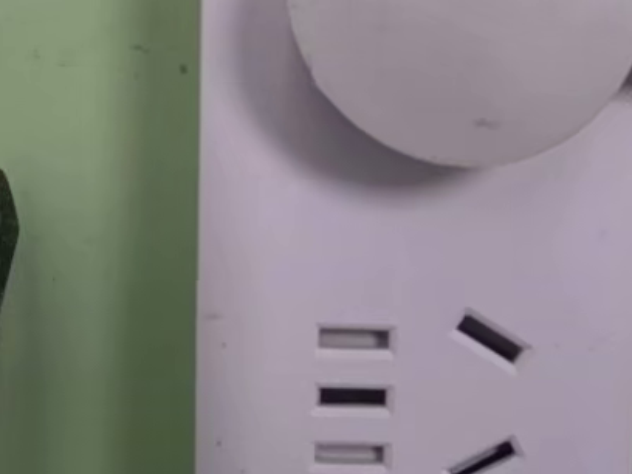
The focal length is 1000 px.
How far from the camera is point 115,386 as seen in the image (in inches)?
5.43

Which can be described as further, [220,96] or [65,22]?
[65,22]

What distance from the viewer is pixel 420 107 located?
86 mm

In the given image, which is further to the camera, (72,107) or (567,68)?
(72,107)

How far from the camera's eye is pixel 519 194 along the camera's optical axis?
9.9 cm

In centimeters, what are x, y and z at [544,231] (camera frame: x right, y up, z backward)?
(2.3, 0.1, -10.0)

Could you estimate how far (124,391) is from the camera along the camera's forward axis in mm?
138

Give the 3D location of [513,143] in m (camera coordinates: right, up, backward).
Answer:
(0.017, 0.008, -0.087)

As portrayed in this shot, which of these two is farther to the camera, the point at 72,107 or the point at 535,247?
the point at 72,107

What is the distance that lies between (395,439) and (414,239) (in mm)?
22

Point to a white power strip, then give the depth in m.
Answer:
(406, 304), 0.101 m

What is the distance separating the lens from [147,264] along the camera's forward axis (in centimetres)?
13.6

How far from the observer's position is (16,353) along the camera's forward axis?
137 millimetres

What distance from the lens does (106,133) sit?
133 mm

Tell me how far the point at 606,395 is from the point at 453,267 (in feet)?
0.071

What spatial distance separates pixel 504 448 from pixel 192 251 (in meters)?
0.051

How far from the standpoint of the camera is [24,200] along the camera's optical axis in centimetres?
13.4

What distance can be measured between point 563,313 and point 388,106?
0.031 meters
